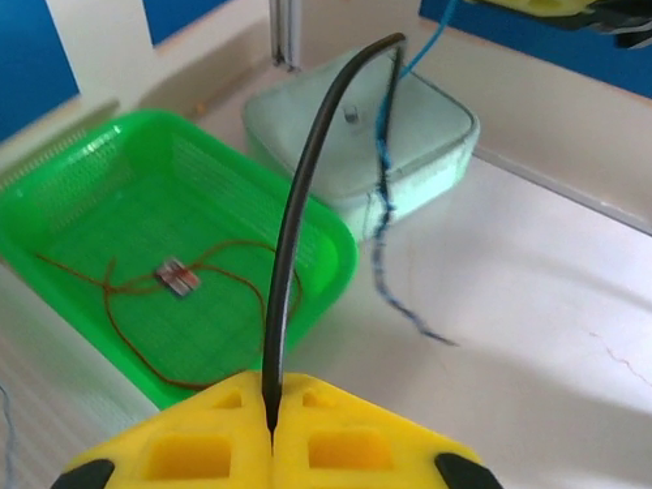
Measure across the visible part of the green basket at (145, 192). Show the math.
Actual size ≈ 26.4 cm
Edges: (79, 332), (244, 156)
Apparent size = √((244 - 79)² + (332 - 156)²) = 241 px
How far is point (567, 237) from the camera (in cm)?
64.1
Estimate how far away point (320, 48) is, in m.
0.90
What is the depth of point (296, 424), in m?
0.07
